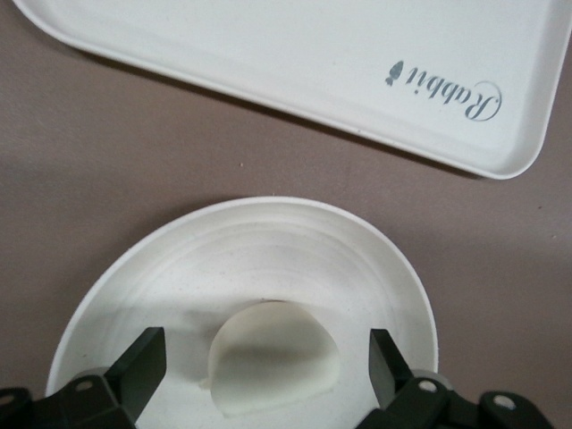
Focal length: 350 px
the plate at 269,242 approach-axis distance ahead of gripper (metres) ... 0.022
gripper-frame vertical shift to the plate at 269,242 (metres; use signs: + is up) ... 0.048
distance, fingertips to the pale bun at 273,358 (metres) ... 0.007
